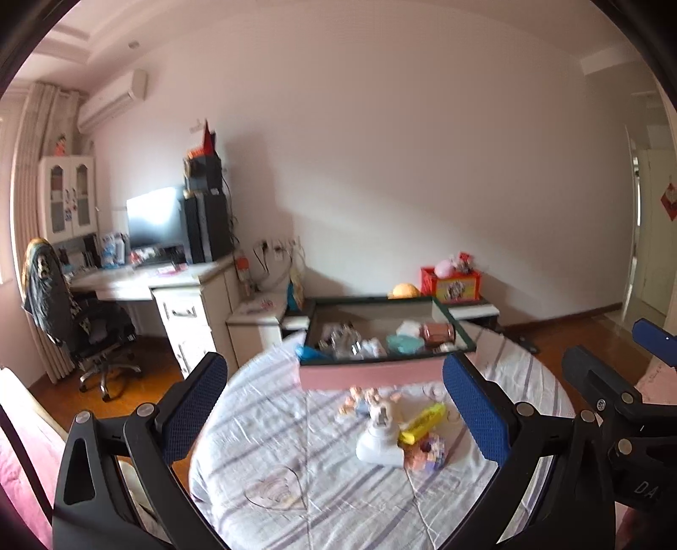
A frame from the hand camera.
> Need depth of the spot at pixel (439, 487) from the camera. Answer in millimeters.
That's 193 millimeters.
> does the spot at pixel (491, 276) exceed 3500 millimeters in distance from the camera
no
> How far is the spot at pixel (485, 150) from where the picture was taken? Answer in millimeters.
It's about 1337 millimeters away.
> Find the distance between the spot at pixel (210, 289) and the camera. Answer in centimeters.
I'd estimate 114.8 centimeters.
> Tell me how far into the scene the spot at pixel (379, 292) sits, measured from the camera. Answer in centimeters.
The depth is 160.6 centimeters.
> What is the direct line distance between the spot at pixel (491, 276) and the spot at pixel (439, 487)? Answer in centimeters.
169.0 centimeters
